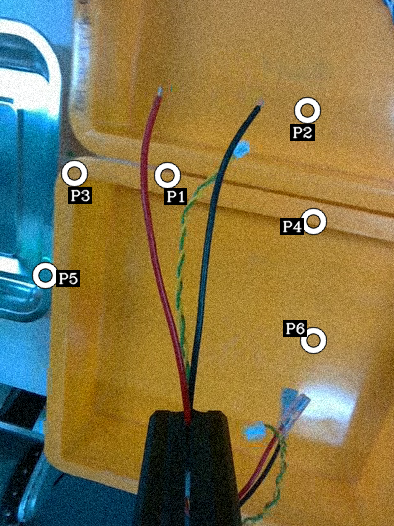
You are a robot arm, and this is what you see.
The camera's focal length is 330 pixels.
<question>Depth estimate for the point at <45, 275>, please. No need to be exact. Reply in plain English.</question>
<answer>Seen from the camera, the point at <45, 275> lies at a depth of 31 cm.</answer>
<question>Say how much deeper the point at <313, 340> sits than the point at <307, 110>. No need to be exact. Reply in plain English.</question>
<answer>From the camera, the point at <313, 340> is more distant than the point at <307, 110> by 6 cm.</answer>
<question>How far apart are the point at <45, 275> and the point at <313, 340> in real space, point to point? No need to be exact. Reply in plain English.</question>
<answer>The point at <45, 275> and the point at <313, 340> sit about 27 cm from each other.</answer>
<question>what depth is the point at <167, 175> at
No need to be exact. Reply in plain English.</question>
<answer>The point at <167, 175> lies at roughly 22 cm from the camera.</answer>
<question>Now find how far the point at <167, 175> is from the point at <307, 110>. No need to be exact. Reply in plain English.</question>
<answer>A straight line from the point at <307, 110> to the point at <167, 175> would be 13 cm long.</answer>
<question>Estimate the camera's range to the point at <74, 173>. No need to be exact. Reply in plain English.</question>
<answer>Looking through the camera, the point at <74, 173> is about 23 cm away.</answer>
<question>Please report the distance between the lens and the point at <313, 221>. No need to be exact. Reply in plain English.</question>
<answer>The point at <313, 221> is at a depth of 21 cm.</answer>
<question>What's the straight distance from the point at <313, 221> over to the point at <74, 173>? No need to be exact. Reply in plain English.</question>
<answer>The point at <313, 221> and the point at <74, 173> sit about 17 cm from each other.</answer>
